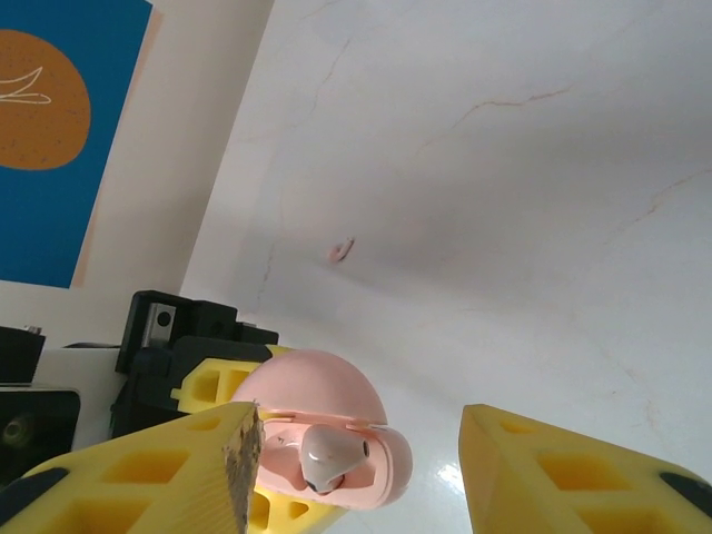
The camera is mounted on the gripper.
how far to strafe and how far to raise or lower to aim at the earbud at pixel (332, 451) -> Left: 0.7 centimetres, then down: 1.5 centimetres
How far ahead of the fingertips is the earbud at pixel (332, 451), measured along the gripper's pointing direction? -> 0.5 centimetres
